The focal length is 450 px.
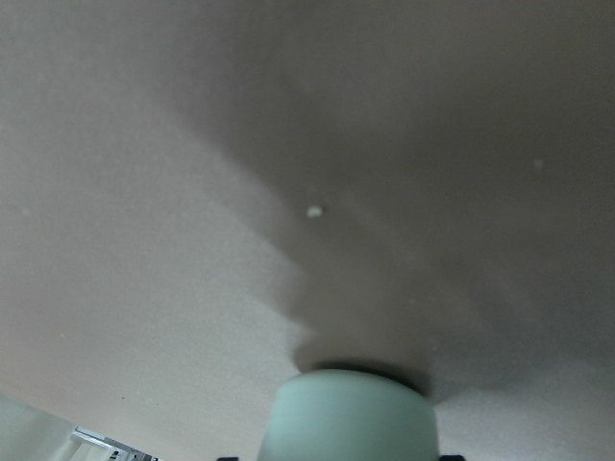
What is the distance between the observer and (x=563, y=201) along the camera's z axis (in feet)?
0.228

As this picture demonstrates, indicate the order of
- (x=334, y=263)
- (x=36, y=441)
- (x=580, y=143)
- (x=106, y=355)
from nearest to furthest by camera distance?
(x=580, y=143)
(x=334, y=263)
(x=106, y=355)
(x=36, y=441)

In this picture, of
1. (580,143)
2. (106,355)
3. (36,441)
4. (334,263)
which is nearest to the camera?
(580,143)

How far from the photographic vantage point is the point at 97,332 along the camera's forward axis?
0.210m

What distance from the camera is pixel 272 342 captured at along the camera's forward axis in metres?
0.154

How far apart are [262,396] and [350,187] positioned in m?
0.164

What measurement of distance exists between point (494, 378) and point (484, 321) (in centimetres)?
3.3

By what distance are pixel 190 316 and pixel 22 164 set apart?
0.239 feet

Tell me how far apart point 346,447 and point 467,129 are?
0.098 meters

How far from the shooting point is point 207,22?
0.062m

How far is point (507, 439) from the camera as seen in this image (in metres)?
0.165

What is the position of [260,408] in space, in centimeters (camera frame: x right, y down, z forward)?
(-2.5, 9.4, 23.8)

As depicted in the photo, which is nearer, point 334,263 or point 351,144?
point 351,144

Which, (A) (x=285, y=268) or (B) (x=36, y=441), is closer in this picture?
(A) (x=285, y=268)

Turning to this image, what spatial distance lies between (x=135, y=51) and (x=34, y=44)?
0.020m

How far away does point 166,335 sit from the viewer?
183 mm

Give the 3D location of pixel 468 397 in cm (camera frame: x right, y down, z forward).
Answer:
(5.2, 5.3, 14.4)

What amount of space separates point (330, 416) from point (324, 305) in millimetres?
36

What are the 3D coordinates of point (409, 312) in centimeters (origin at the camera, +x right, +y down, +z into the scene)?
(2.5, 2.0, 11.1)

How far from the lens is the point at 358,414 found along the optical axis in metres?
0.131

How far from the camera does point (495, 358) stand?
11.8 centimetres

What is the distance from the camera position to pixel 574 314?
0.092 m
